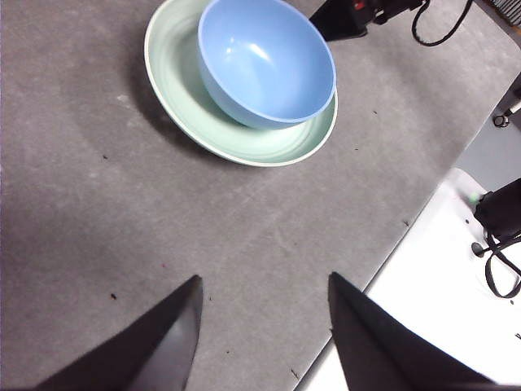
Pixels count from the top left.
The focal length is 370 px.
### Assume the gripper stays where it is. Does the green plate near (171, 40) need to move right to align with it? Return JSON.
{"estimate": true}

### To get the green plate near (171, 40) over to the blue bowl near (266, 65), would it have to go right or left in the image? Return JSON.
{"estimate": "right"}

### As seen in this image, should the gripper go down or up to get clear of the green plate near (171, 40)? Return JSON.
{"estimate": "down"}

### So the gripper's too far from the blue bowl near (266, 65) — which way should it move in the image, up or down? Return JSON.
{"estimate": "up"}

